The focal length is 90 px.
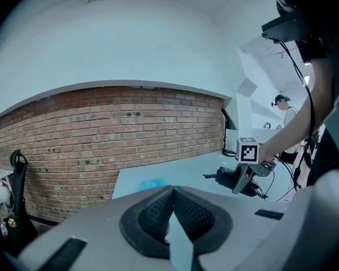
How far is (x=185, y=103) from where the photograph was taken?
864 mm

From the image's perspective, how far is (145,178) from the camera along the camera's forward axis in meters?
0.54

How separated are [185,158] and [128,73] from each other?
0.85 meters

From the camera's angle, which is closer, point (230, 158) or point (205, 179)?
point (205, 179)

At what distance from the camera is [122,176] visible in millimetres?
548

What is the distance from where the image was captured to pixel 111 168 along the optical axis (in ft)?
2.13

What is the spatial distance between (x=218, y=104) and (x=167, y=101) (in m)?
0.67

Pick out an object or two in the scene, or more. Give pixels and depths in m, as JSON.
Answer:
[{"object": "telephone", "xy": [226, 178], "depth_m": 0.278}]

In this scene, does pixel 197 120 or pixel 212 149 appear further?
pixel 212 149

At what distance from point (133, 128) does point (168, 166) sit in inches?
16.53

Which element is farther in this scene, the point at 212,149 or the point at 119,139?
the point at 212,149

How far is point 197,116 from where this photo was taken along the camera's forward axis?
920 millimetres

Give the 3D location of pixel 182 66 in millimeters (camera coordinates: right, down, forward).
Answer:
(110, -601, 684)

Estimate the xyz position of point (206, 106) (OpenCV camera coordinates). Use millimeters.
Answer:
(402, -324, 958)

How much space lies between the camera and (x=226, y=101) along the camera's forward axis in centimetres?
101.8

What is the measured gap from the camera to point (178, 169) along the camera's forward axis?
0.66 m

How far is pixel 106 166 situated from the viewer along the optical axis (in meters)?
0.63

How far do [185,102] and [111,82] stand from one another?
649 millimetres
